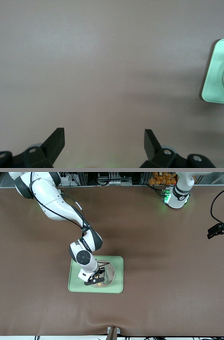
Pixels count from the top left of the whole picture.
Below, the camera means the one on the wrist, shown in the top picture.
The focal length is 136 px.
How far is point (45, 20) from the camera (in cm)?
53.4
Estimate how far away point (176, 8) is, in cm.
52.7
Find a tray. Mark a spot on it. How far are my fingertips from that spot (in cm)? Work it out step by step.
Where the fingertips would meet: pixel (104, 136), depth ≈ 16.4 cm
Tray: pixel (213, 77), depth ≈ 57.7 cm
Forward = object depth - fingertip depth = 57.7 - 16.4 = 41.3 cm
Right of the fingertips ≈ 44.2 cm
Down from the fingertips ≈ -9.7 cm
Straight-line distance = √(forward² + right² + down²) = √(41.3² + 44.2² + (-9.7)²) = 61.3 cm
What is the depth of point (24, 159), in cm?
9.7
